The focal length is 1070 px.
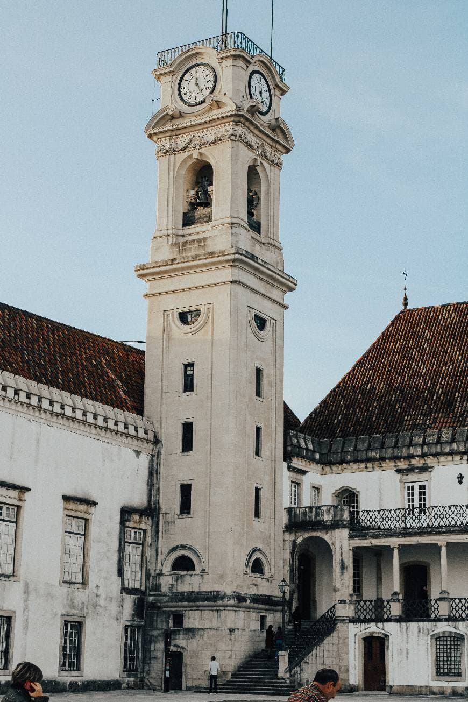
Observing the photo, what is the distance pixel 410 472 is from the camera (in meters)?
43.7

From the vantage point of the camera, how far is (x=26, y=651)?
33750 mm

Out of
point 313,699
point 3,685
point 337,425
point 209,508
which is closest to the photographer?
point 313,699

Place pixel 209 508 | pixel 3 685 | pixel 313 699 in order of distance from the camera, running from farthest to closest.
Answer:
pixel 209 508, pixel 3 685, pixel 313 699

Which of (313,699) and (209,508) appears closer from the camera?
(313,699)

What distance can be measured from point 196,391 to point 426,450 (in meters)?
9.72

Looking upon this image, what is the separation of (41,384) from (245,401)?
338 inches

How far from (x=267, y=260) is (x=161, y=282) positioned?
440 cm

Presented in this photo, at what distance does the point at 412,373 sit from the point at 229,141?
43.3 feet

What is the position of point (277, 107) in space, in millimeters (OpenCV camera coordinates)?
(1869, -10367, 45688)

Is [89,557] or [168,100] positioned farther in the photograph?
[168,100]

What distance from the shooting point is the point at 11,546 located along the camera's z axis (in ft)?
111

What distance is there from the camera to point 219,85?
4328cm

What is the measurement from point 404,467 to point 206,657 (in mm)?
11642

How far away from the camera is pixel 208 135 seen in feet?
142

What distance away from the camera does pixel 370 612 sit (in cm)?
3894

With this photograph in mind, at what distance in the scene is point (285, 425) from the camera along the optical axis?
1853 inches

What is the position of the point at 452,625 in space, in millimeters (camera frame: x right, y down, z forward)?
(7538, 9457, 36938)

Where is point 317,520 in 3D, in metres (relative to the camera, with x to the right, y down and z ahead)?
(3.22, 6.57, 41.53)

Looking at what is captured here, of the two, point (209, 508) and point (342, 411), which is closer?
point (209, 508)

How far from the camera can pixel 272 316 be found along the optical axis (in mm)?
43781

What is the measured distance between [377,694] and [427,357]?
53.3ft

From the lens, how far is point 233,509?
129ft
